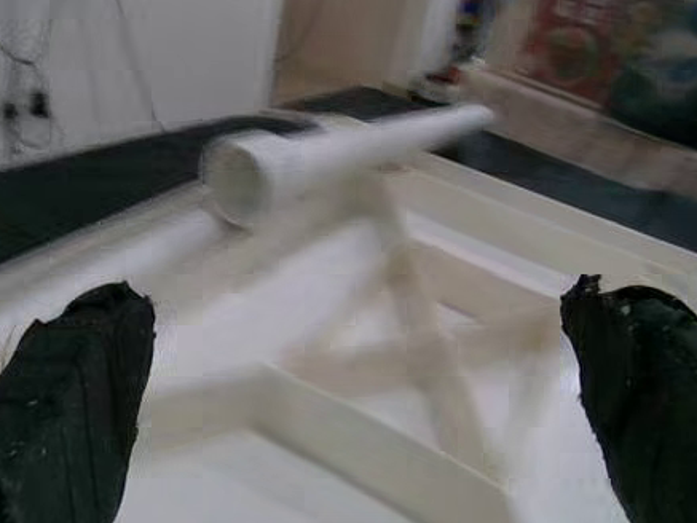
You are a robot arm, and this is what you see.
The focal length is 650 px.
(1) camera to point column 126, row 246 distance pls
Solution: Estimated at 30.5 cm.
(2) How far into the scene is point column 632, row 353, counting from the camera?
Solution: About 8.8 cm from the camera.
(3) the camera and point column 602, row 74 less than 200 cm apart?
Solution: yes
(4) depth from camera for point column 511, row 275
Solution: It's about 44.4 cm away.
(5) How far does the camera sit from point column 334, row 461?
Solution: Approximately 25.2 cm.
(6) Point column 83, row 313 and point column 520, row 51: which is further from the camera?
Solution: That's point column 520, row 51.
